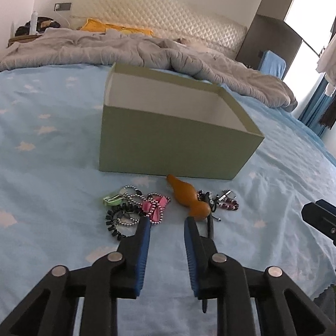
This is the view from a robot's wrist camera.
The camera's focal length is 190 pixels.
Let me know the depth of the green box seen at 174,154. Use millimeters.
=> 254 mm.
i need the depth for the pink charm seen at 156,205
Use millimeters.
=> 222 mm.
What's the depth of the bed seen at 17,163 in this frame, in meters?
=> 0.212 m.
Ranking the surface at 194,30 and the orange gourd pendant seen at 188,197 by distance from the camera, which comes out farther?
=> The surface at 194,30.
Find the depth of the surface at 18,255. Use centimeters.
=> 13.3 cm.
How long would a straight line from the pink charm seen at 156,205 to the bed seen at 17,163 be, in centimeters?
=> 22.0 cm.
